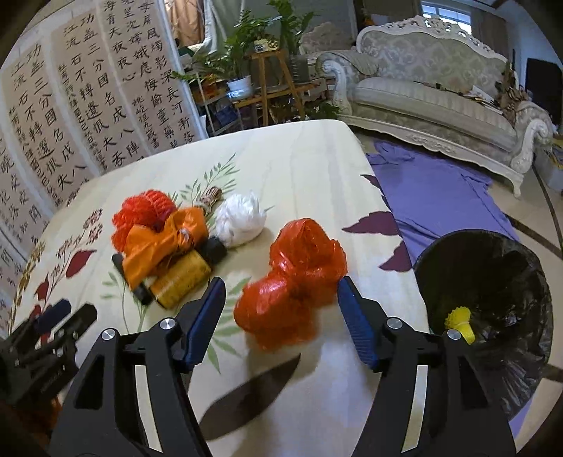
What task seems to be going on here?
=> Crumpled items on the table seem to be getting cleared into the black bag beside it.
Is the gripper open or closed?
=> The gripper is open, with its jaws spread apart.
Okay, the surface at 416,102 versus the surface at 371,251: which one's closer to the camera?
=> the surface at 371,251
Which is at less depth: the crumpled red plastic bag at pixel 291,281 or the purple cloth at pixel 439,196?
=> the crumpled red plastic bag
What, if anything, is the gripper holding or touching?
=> It doesn't appear to be gripping anything yet, though a crumpled orange-red item is between its jaws.
